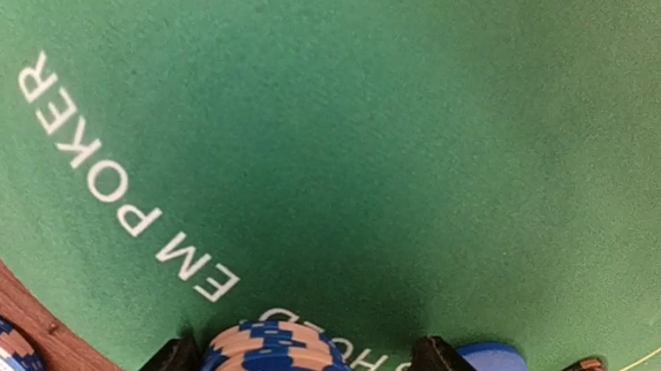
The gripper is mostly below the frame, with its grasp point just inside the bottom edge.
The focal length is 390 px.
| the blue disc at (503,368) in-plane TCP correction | right by 6.1 centimetres, then down by 1.1 centimetres |
